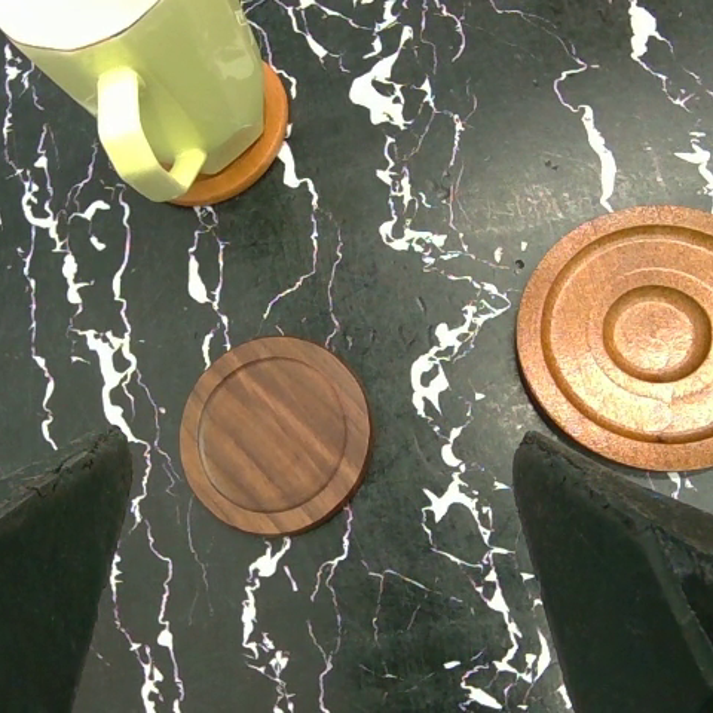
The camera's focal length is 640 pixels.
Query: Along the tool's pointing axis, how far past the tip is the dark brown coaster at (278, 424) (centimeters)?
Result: 8.1
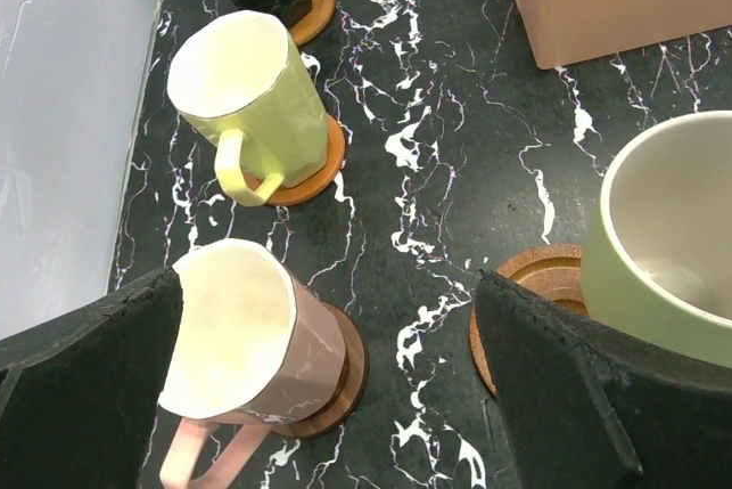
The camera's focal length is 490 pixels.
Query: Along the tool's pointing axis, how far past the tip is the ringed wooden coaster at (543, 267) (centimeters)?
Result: 8.7
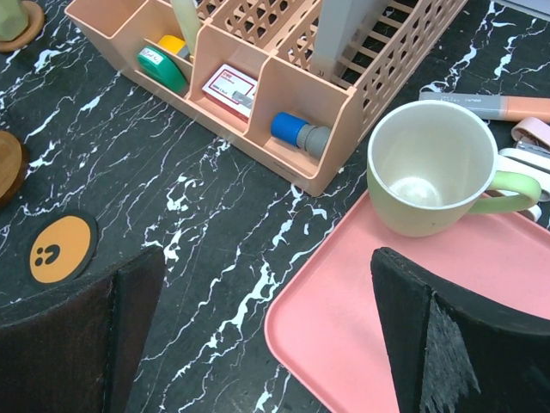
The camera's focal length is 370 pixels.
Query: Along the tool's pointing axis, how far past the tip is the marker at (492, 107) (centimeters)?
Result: 20.7
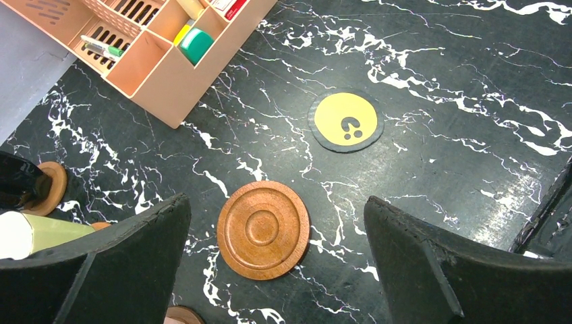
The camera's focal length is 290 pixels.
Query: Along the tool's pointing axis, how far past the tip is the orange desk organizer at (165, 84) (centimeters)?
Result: 22.9
